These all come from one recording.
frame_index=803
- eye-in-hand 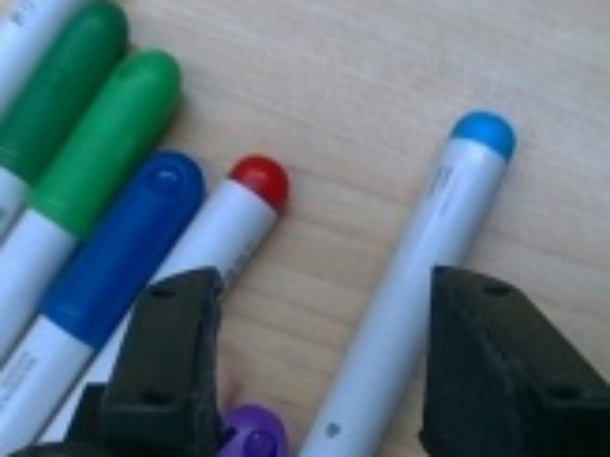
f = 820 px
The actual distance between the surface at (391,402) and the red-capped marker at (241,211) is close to 5.3 cm.
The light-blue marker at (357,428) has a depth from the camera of 17.0 cm.
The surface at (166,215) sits 18.1 cm from the camera.
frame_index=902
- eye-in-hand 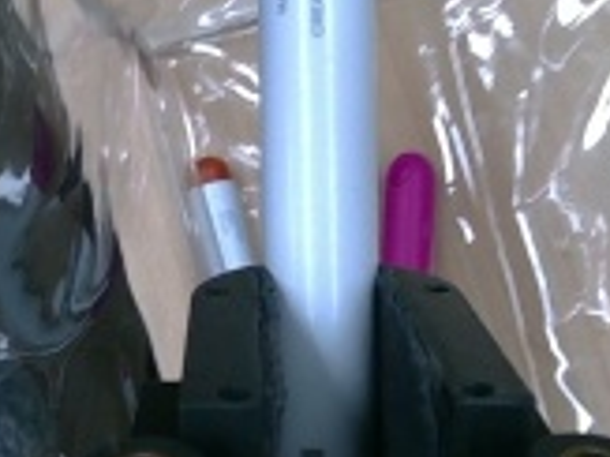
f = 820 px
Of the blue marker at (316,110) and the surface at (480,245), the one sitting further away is the surface at (480,245).
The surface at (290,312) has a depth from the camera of 11.1 cm.
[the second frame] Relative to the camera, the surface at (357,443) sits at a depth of 10.7 cm.
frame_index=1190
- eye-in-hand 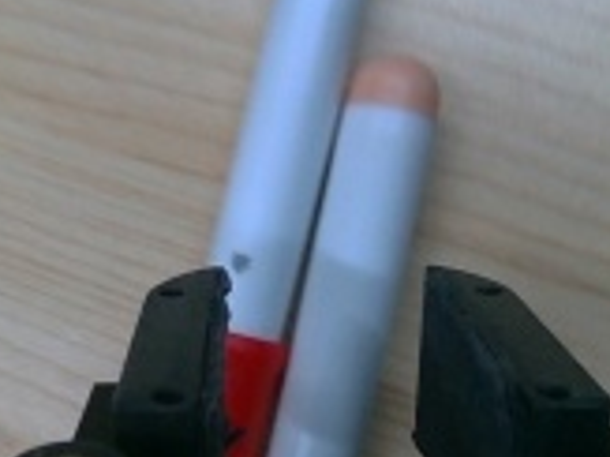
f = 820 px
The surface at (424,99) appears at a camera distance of 13.7 cm.
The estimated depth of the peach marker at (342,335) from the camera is 12.8 cm.
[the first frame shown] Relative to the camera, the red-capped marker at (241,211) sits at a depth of 18.0 cm.
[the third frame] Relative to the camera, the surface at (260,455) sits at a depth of 13.0 cm.
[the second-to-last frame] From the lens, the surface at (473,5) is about 27.8 cm away.
